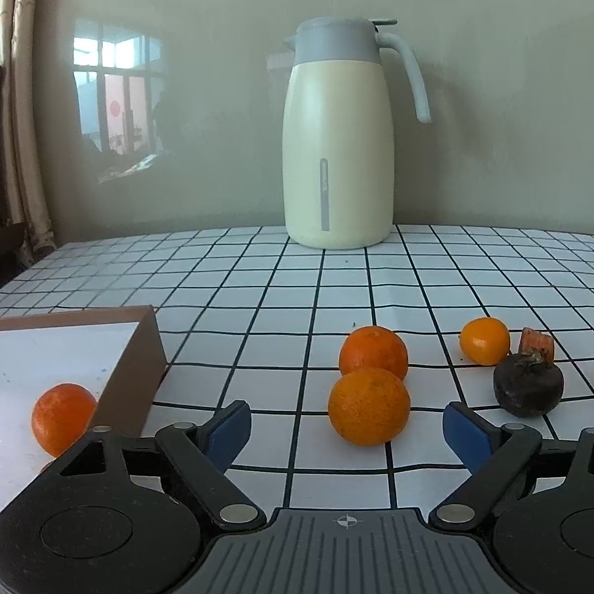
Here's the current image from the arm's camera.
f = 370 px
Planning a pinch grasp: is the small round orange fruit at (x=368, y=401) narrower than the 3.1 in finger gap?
Yep.
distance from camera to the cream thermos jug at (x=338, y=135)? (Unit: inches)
Roughly 13.8 in.
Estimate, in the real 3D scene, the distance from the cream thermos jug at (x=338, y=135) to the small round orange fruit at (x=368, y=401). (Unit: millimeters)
Roughly 294 mm.
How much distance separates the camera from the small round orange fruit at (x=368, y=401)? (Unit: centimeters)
Roughly 16.3 cm.
